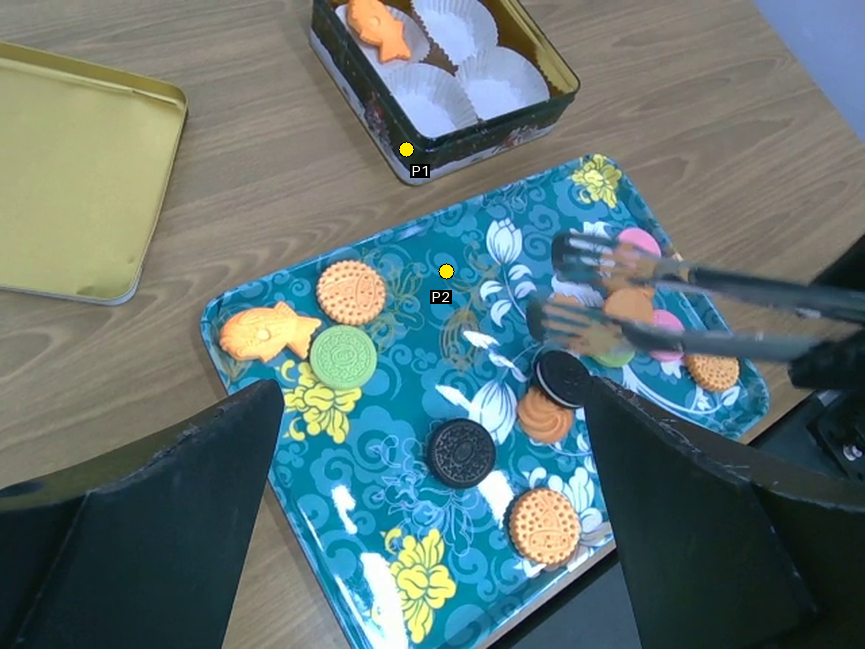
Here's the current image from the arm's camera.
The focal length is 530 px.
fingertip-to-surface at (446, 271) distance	26 centimeters
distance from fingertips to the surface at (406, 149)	28 centimeters
